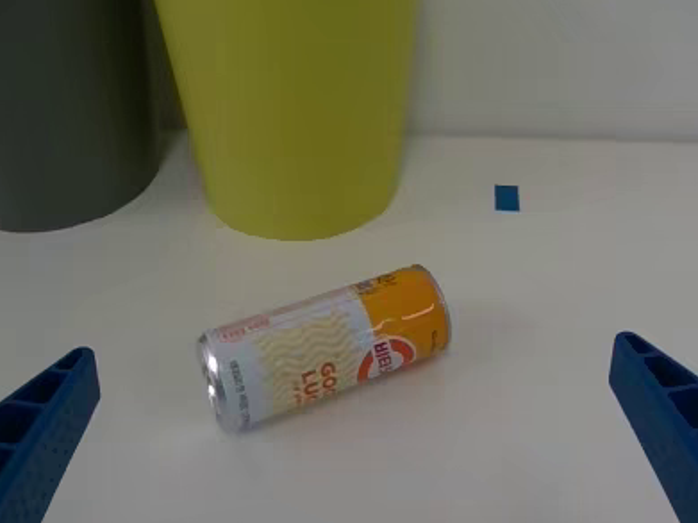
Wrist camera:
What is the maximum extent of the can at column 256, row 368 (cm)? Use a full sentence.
The maximum extent of the can at column 256, row 368 is roughly 13.3 centimeters.
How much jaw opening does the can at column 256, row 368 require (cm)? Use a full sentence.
A gripper closing on the can at column 256, row 368 needs an opening of about 5.2 centimeters.
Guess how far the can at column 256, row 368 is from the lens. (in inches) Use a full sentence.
The depth of the can at column 256, row 368 is 13.9 inches.
